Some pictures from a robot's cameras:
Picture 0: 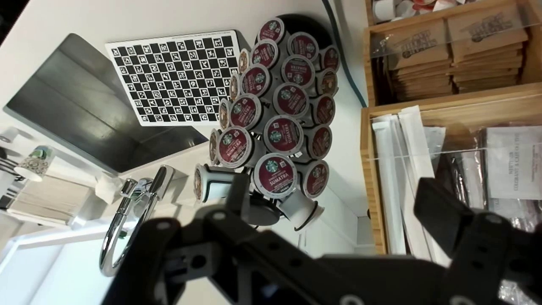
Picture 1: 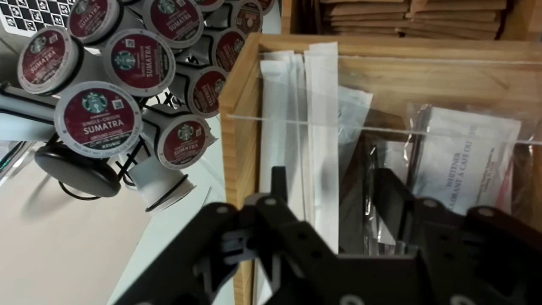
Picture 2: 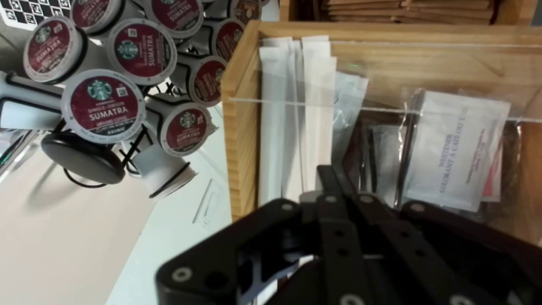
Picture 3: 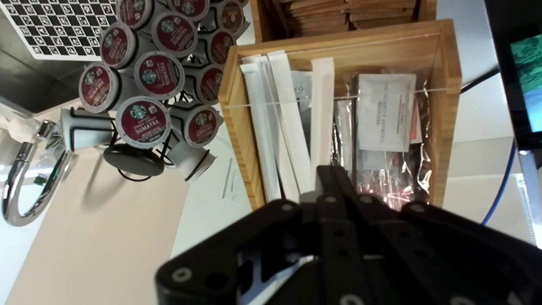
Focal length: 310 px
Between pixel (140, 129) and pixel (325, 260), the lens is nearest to pixel (325, 260).
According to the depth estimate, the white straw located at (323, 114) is 17.0 cm from the camera.
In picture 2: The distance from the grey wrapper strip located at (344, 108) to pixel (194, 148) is 14.5 cm.
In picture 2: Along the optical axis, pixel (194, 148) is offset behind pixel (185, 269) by 19.5 cm.
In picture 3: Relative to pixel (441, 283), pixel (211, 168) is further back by 70.4 cm.
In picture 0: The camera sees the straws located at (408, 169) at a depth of 29.9 cm.
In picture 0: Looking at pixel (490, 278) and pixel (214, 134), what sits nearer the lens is pixel (490, 278).
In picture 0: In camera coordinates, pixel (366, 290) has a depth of 7.9 cm.
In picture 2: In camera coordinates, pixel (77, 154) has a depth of 23.9 cm.
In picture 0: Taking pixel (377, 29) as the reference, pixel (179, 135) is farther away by 74.8 cm.
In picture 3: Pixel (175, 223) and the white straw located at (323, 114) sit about 59.3 cm from each other.
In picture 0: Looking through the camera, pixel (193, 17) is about 57.2 cm away.
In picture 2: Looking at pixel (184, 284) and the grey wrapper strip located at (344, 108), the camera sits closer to pixel (184, 284).
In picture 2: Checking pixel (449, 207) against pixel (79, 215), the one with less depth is pixel (449, 207).
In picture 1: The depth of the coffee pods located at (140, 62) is 23.2 cm.
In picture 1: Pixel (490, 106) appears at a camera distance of 16.4 cm.
